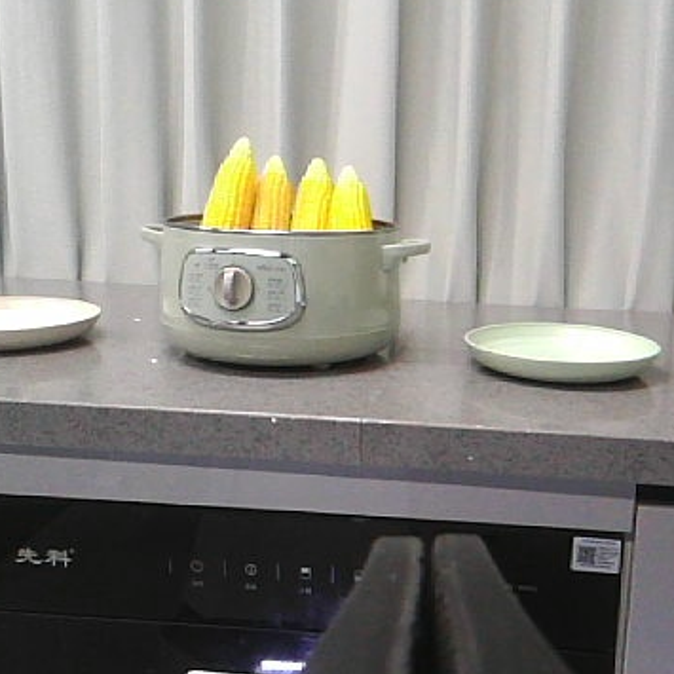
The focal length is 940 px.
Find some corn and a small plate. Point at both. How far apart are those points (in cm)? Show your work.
Corn: pixel (310, 211), depth ≈ 102.2 cm
Small plate: pixel (572, 344), depth ≈ 102.3 cm
Offset across the image ≈ 31.8 cm
Depth offset = 102.3 − 102.2 = 0.1 cm
Distance = √(offset across the image² + depth offset²) = √(31.8² + 0.1²) = 31.8 cm
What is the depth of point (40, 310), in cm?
108.3
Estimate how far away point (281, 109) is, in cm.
131.7
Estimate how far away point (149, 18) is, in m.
1.335
